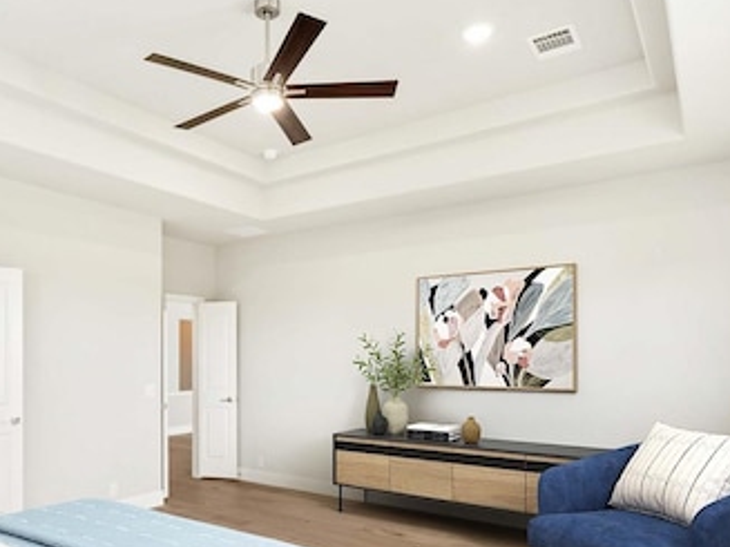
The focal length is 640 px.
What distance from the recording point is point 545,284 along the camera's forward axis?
16.3 feet

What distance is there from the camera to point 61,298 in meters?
4.56

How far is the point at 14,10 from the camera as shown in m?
3.01

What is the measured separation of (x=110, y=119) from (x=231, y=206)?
4.60 ft

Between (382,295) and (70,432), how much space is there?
282 cm

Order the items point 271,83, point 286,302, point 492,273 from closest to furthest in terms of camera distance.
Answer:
point 271,83 → point 492,273 → point 286,302

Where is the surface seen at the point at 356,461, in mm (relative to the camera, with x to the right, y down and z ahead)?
(-88, 1517, 5085)

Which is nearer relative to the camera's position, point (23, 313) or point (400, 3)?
point (400, 3)

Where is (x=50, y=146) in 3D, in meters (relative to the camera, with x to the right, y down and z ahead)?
(-1.95, -0.78, 3.82)

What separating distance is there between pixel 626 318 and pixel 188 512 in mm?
3560

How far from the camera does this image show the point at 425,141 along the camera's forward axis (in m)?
4.71

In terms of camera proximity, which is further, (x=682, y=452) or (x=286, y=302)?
(x=286, y=302)

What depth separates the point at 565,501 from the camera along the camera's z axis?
361cm

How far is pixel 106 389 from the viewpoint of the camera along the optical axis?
4844 mm

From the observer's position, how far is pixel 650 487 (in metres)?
3.44

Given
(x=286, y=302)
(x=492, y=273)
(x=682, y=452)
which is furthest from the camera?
(x=286, y=302)

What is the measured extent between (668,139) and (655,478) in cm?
193

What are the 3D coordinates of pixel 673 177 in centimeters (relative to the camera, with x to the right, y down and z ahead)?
(195, -58, 469)

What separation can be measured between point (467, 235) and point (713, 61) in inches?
94.1

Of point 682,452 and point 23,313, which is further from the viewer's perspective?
point 23,313

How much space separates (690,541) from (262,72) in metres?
3.09

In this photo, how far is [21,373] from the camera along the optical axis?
408 cm

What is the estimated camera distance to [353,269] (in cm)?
586
